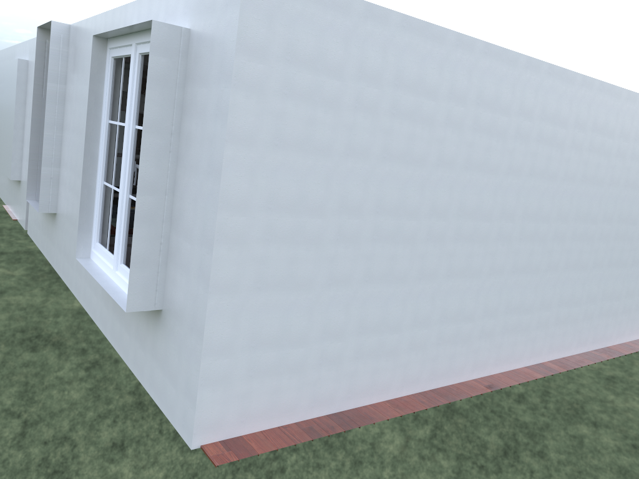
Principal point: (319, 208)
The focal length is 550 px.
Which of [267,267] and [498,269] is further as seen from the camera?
[498,269]

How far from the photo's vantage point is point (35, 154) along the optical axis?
754 cm

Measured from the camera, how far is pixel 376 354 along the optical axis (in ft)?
14.4

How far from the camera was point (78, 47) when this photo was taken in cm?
627

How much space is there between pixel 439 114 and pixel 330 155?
108 centimetres

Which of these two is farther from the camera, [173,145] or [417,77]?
[417,77]

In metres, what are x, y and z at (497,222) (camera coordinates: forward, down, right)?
(4.99, 0.12, 1.60)

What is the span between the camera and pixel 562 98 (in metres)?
5.24

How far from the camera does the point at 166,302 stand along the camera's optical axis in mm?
3939

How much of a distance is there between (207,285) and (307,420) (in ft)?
4.60

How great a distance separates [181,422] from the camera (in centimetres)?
368

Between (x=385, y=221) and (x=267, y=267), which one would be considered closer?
(x=267, y=267)

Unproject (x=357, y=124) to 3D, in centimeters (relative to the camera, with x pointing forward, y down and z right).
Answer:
(384, -59, 26)

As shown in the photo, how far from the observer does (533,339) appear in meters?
5.73

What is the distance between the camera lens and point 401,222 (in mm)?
4276

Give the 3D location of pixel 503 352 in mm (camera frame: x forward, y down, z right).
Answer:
(5440, 1419, 1809)

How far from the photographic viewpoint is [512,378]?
538 cm

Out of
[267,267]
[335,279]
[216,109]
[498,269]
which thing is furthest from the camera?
[498,269]

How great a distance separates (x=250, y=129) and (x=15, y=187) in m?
8.05

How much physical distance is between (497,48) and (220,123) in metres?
2.53

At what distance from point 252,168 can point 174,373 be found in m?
1.54

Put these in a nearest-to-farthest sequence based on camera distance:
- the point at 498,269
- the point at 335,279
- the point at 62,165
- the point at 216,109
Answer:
1. the point at 216,109
2. the point at 335,279
3. the point at 498,269
4. the point at 62,165

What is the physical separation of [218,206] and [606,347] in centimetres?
558
